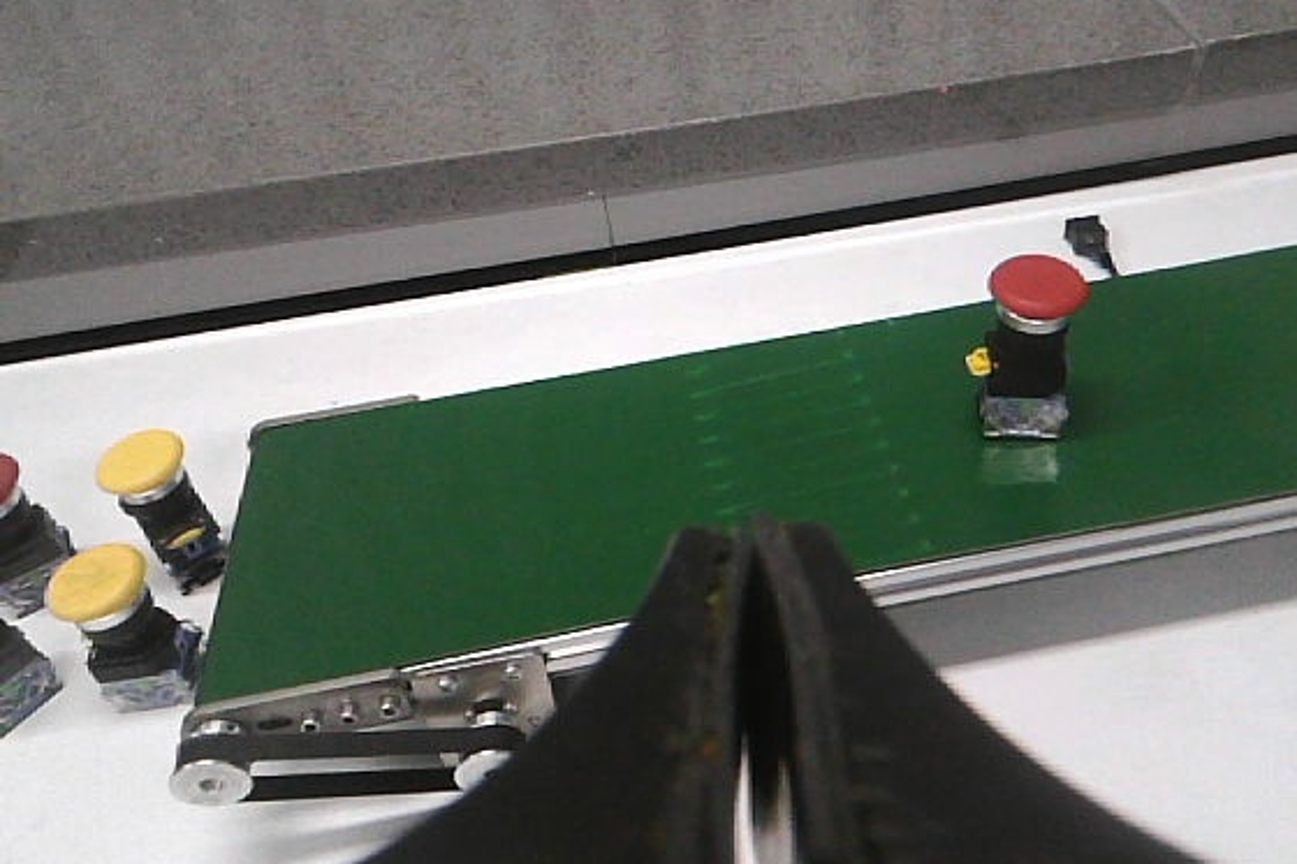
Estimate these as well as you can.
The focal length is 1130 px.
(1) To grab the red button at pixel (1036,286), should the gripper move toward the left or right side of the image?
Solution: right
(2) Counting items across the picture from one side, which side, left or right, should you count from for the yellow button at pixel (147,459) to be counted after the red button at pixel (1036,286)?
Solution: right
